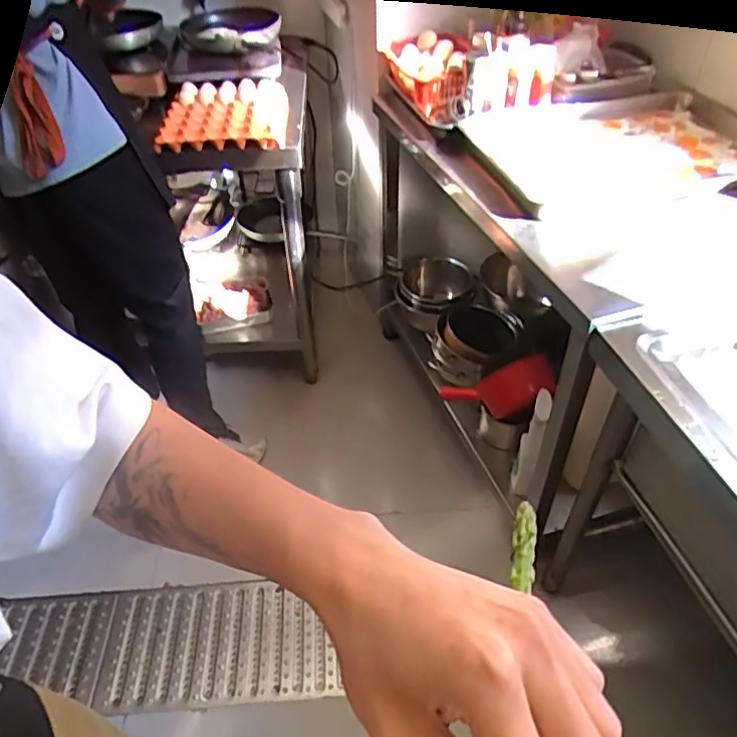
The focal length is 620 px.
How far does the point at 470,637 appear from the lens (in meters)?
0.226

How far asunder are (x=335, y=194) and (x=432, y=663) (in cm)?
167.3

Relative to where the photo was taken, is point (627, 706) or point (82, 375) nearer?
point (82, 375)

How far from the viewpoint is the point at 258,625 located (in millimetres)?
1346

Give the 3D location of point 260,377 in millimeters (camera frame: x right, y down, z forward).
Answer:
(-335, 26, 1911)

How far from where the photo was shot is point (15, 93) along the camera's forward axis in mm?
1055

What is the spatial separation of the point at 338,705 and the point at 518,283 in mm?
1168

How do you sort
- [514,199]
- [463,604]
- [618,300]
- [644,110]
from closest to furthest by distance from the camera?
1. [463,604]
2. [618,300]
3. [514,199]
4. [644,110]

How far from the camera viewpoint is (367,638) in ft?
0.809

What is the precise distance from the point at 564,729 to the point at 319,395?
1.692m

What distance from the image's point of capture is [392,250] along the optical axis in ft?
5.481

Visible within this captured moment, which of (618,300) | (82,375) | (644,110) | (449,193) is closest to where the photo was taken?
(82,375)

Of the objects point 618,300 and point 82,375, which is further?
point 618,300

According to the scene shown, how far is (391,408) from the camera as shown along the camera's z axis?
5.969ft

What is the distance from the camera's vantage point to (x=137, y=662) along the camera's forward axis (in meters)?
1.292

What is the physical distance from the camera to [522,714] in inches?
8.29

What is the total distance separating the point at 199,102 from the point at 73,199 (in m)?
0.346

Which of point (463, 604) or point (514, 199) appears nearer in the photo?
point (463, 604)

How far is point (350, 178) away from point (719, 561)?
1234mm

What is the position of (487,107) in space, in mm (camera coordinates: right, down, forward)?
(221, -483, 1142)

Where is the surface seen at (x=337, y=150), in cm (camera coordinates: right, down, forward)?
(-8.4, -59.7, 168.3)

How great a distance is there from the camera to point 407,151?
1370 millimetres

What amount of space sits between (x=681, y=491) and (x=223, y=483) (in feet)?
2.608
